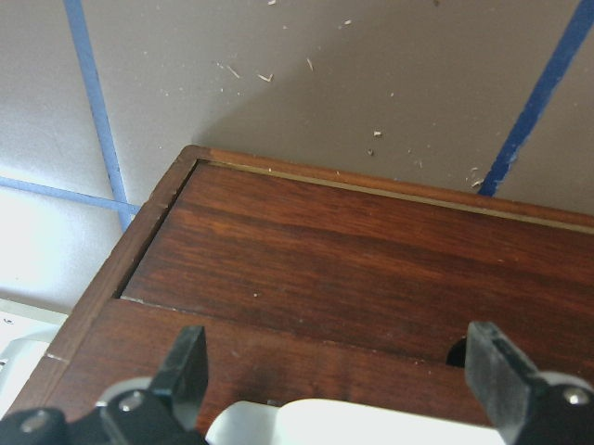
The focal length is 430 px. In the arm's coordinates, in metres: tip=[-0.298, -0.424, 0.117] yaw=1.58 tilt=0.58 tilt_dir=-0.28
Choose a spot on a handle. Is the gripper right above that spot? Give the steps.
Handle: at (371, 422)
Spot straight below the gripper: (366, 142)
Error right in the image: about 0.018 m
Error up in the image: about -0.025 m
Image right, in the arm's axes = (cos(yaw), sin(yaw)) = (cos(1.58), sin(1.58)) = (-0.009, 1.000)
Image up, in the arm's axes = (-sin(yaw), cos(yaw)) = (-1.000, -0.009)
Move = error right * image right + error up * image up = 0.018 * (-0.009, 1.000) + (-0.025) * (-1.000, -0.009) = (0.025, 0.018) m
Goal = tip + move = (-0.298, -0.424) + (0.025, 0.018) = (-0.273, -0.406) m
Distance to move = sqrt(0.025^2 + 0.018^2) = 0.031 m
Lined up (within 0.02 m)? 0.031 >= 0.02, so no
